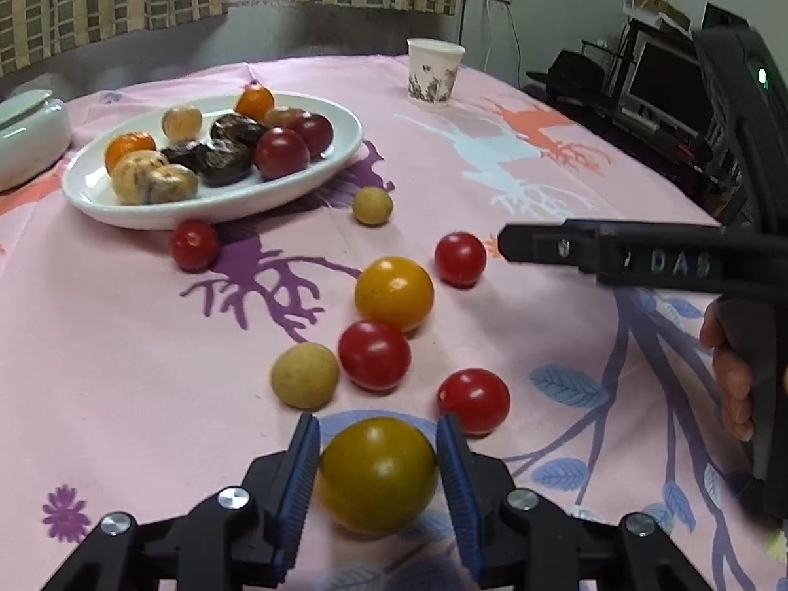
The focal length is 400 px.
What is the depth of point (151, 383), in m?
0.164
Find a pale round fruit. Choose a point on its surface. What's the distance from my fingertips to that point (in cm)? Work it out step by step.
Where the fingertips would meet: pixel (375, 424), depth ≈ 13.1 cm
Pale round fruit: pixel (305, 373), depth ≈ 15.6 cm
Ahead = object depth - fingertip depth = 15.6 - 13.1 = 2.5 cm
Right of the fingertips ≈ -2.8 cm
Down from the fingertips ≈ -1.4 cm
Distance = √(ahead² + right² + down²) = √(2.5² + (-2.8)² + (-1.4)²) = 4.0 cm
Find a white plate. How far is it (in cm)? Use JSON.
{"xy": [87, 184], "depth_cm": 25.1}
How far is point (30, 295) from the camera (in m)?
0.187
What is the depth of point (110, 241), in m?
0.228
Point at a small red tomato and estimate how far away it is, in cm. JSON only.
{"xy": [472, 394], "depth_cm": 15.4}
